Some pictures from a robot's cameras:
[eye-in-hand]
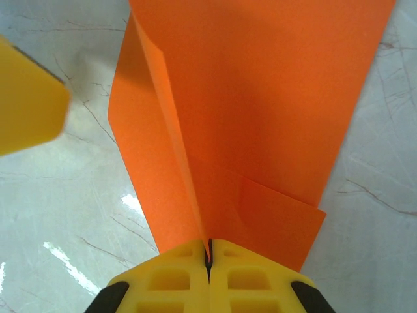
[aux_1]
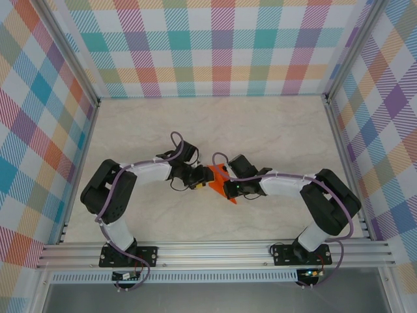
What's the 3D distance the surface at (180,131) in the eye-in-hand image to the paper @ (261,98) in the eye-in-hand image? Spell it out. Thirty-four millimetres
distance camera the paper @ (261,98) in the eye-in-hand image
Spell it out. Ninety-two millimetres
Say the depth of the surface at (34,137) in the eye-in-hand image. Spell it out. Sixty-six millimetres
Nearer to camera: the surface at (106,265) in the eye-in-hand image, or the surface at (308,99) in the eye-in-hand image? The surface at (308,99) in the eye-in-hand image
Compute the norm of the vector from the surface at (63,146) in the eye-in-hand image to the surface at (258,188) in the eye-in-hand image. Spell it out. Ninety-six millimetres
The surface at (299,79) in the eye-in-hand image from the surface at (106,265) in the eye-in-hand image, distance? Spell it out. One hundred fourteen millimetres
